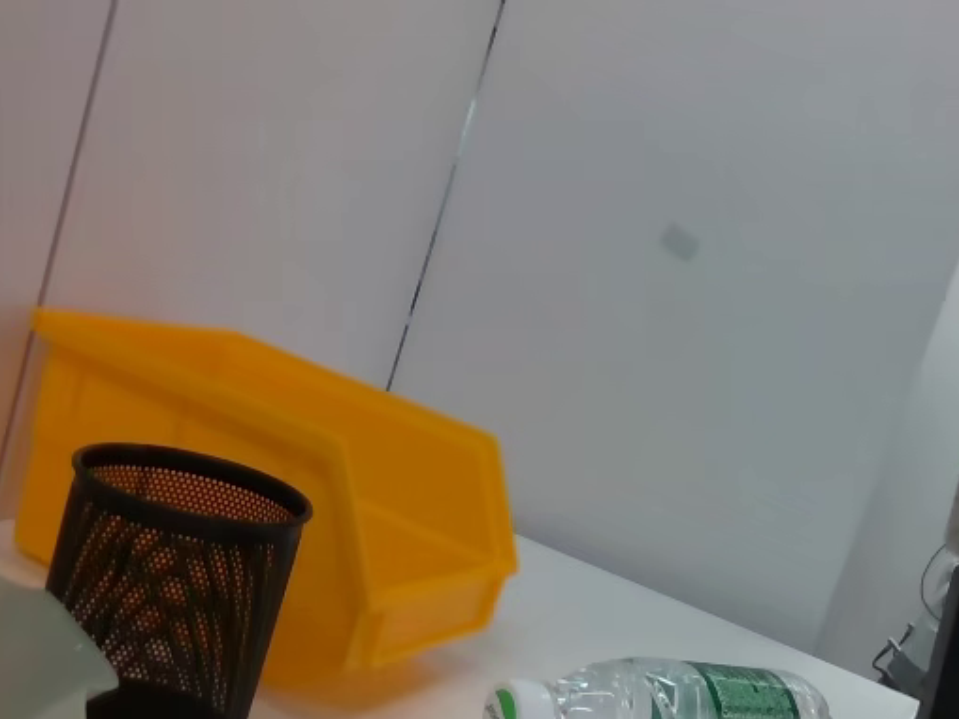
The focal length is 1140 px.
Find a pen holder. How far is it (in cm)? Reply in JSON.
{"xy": [162, 612], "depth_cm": 38.2}
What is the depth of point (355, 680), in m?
0.543
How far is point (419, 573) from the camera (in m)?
0.587
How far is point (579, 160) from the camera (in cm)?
90.7
